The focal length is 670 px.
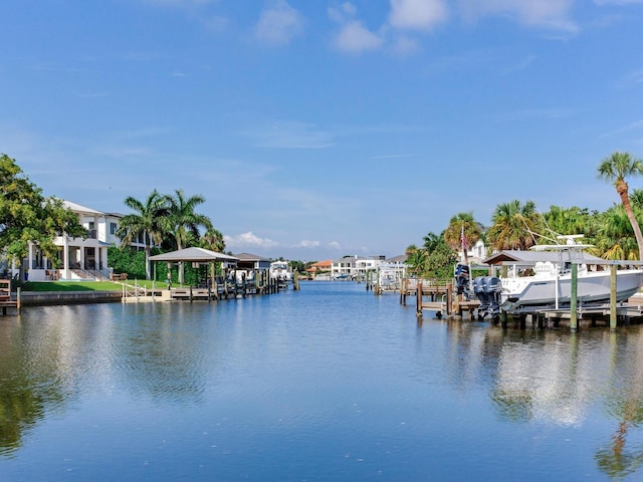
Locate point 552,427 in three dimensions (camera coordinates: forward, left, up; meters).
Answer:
(12.76, -4.42, -3.57)

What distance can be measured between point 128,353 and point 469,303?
19103mm

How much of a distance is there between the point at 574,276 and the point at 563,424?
17.7 m

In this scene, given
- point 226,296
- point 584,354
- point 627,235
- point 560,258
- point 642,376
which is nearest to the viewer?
point 642,376

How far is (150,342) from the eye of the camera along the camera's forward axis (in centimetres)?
2634

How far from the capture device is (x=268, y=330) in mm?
32875

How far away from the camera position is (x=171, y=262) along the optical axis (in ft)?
216

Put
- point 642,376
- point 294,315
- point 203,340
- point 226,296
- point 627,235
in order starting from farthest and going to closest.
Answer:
point 226,296
point 627,235
point 294,315
point 203,340
point 642,376

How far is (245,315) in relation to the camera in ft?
141

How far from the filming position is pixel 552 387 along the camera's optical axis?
16.6 m

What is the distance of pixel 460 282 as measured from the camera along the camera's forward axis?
36938mm

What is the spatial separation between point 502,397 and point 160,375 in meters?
9.27

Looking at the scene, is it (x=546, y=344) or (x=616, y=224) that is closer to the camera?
(x=546, y=344)

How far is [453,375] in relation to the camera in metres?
18.8

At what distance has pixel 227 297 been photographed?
64625 millimetres

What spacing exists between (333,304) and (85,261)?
99.3 ft

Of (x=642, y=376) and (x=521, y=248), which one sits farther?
(x=521, y=248)

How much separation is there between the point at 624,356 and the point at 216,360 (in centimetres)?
1329

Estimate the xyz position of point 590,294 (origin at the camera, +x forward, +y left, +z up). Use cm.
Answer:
(3303, -1334, -267)

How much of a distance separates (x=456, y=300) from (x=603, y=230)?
78.7 ft

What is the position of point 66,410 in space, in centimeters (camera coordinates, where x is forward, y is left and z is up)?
(1417, 543, -361)

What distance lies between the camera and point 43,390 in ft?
53.3

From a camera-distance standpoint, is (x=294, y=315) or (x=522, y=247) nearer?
(x=294, y=315)
